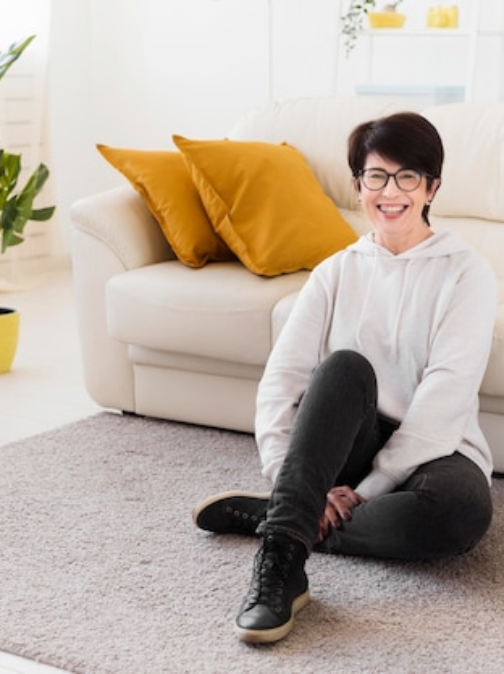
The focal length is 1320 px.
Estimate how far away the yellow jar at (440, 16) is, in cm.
518.8
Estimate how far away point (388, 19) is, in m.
5.227
